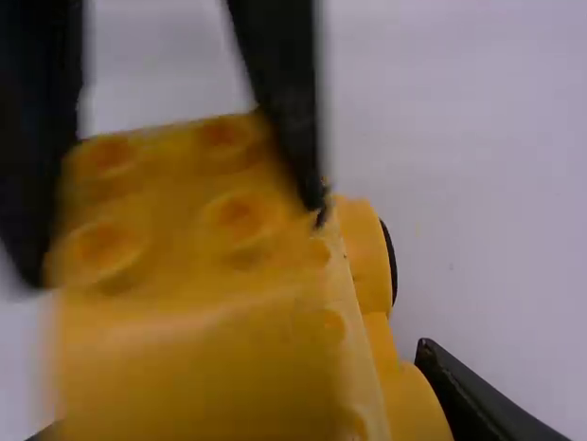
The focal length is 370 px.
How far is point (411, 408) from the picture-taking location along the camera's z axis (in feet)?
0.22

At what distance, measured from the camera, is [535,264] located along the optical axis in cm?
11.7

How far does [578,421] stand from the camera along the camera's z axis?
87 mm

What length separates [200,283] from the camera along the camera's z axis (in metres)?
0.06

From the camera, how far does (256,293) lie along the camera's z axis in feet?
0.20

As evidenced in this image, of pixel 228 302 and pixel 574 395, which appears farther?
pixel 574 395

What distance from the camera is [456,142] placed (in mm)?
158

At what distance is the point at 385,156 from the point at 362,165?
0.039ft

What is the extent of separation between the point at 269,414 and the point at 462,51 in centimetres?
22.3

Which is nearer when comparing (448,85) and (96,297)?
(96,297)

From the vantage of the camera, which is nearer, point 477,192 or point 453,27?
point 477,192

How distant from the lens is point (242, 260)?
6.4 cm

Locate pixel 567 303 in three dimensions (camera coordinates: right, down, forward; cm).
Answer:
(8.1, 2.4, 10.8)

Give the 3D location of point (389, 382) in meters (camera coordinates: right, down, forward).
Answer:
(0.019, 0.032, 0.072)

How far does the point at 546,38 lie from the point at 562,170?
12.1 centimetres

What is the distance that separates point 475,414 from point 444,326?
0.05m

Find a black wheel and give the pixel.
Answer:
(394, 269)

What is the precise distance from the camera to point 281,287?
6.2 centimetres
